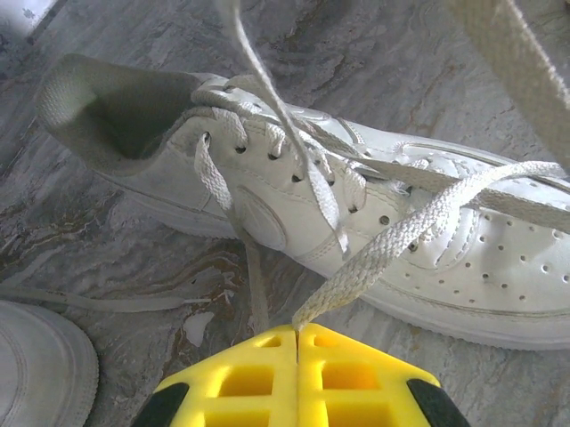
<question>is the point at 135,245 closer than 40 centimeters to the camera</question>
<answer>Yes.</answer>
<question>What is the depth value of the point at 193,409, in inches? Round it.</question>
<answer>2 inches.</answer>
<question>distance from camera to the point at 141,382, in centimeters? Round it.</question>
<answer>21 centimeters.</answer>
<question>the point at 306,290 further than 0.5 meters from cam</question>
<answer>No.</answer>
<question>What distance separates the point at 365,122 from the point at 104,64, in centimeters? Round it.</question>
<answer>16 centimeters.</answer>
